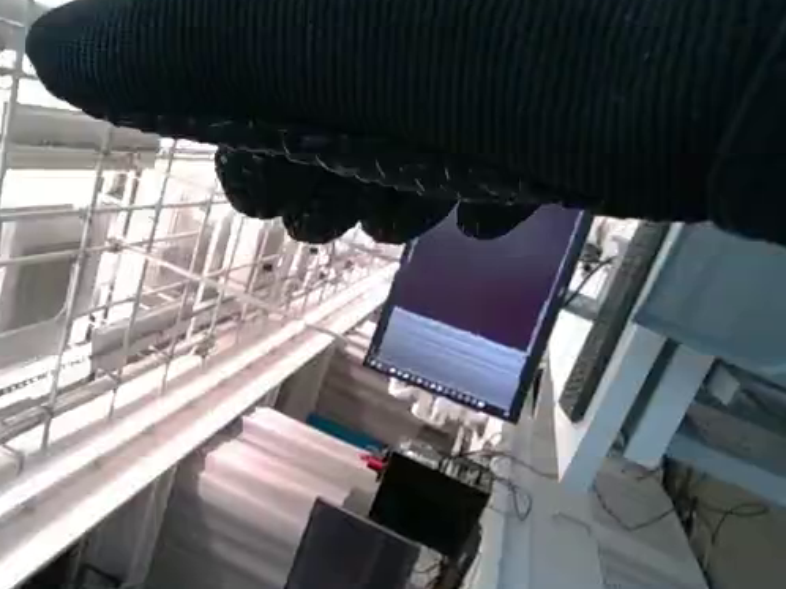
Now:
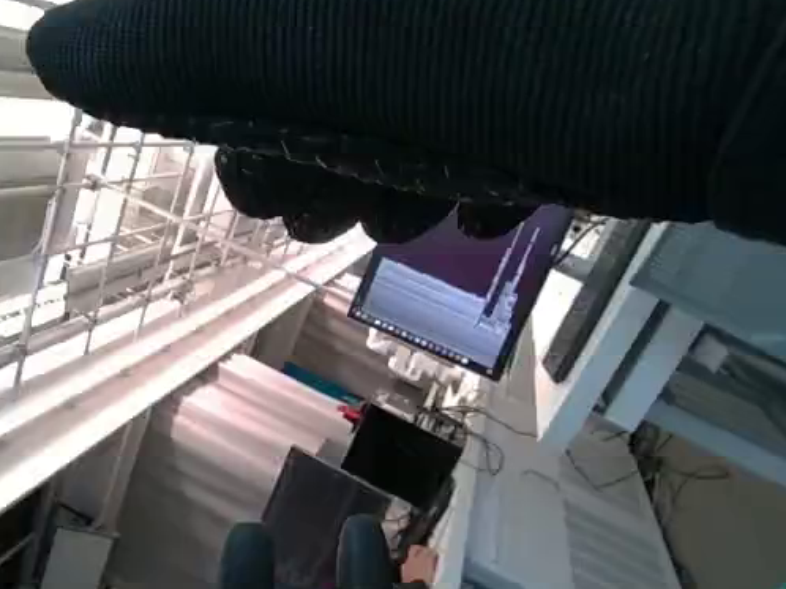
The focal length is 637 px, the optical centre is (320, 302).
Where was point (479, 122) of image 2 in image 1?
on the gripper
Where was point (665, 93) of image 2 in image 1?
on the gripper
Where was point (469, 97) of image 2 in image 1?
on the gripper
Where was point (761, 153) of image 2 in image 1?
on the gripper
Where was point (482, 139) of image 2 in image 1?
on the gripper
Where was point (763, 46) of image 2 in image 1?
on the gripper
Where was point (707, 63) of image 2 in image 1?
on the gripper
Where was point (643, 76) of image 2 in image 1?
on the gripper
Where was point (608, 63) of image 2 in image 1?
on the gripper
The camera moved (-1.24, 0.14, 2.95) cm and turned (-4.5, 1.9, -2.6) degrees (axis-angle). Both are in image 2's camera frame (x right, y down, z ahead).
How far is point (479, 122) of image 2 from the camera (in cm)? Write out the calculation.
Same point in image 1: it moves with the camera, so can't triangulate
Estimated depth ≈ 6.0 cm
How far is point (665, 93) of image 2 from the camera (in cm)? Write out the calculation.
Same point in image 1: it moves with the camera, so can't triangulate
Estimated depth ≈ 5.2 cm
